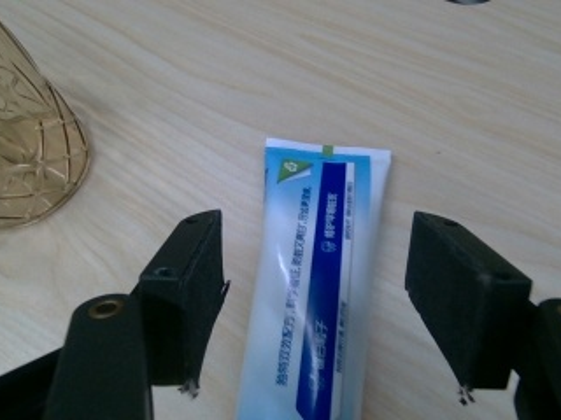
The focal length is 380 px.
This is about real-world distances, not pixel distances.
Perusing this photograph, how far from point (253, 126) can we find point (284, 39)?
2.50 inches

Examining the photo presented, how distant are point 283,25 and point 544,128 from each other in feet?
0.495

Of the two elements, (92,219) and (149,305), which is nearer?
(149,305)

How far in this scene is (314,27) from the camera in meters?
0.223

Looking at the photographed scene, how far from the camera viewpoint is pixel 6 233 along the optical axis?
178 mm

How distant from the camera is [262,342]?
127 millimetres

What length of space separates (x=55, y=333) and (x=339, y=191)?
0.133m

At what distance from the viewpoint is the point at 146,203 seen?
18.0 centimetres

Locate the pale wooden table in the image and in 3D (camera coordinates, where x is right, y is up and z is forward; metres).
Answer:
[475,112], at (0.099, 0.049, 0.193)

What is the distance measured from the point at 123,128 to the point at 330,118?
0.355 ft

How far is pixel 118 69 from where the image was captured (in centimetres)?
21.7

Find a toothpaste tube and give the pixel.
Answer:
(314, 289)

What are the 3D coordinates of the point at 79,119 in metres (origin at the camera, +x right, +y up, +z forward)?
(-0.108, 0.049, 0.203)

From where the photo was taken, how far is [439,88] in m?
0.200

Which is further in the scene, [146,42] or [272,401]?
[146,42]

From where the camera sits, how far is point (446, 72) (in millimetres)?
204

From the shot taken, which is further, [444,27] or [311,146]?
[444,27]

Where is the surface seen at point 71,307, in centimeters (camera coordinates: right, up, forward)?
(-9.0, -4.2, 16.2)

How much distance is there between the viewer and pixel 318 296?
0.133 meters
